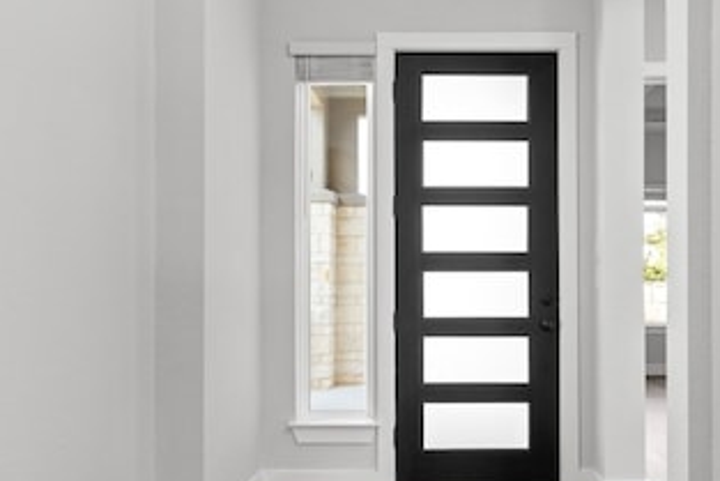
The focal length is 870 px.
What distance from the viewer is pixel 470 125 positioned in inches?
173

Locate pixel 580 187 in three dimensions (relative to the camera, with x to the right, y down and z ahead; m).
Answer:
(1.12, -0.27, 4.31)

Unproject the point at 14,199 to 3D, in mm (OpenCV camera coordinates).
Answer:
(-872, -104, 2317)

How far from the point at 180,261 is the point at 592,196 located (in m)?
2.07

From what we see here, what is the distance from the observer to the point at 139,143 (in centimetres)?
327

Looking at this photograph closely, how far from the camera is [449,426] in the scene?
4371 millimetres

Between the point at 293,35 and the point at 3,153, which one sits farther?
the point at 293,35

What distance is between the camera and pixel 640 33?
4100 mm

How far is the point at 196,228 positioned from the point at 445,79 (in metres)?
1.68

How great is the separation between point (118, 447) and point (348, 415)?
1.64 metres

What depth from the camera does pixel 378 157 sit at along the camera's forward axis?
438 cm

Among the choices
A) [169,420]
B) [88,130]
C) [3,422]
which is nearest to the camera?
[3,422]

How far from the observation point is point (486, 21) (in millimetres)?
4381

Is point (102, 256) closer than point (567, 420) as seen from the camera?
Yes

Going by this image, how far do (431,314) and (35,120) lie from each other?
95.1 inches

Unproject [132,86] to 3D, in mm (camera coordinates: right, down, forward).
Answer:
(-803, -548, 3217)

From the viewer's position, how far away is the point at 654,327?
30.7 feet

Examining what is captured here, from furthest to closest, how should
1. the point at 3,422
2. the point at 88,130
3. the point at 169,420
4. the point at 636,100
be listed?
1. the point at 636,100
2. the point at 169,420
3. the point at 88,130
4. the point at 3,422

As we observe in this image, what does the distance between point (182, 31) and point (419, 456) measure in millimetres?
2331

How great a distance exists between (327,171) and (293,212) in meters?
0.39

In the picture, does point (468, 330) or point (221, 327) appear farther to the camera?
point (468, 330)

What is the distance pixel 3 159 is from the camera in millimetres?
2265

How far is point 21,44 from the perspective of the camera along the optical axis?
2379 mm
